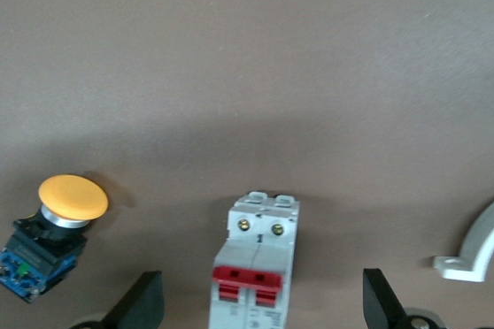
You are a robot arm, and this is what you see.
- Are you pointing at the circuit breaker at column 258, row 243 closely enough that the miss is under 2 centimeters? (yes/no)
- Yes
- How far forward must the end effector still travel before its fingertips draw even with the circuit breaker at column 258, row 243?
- About 1.8 centimeters
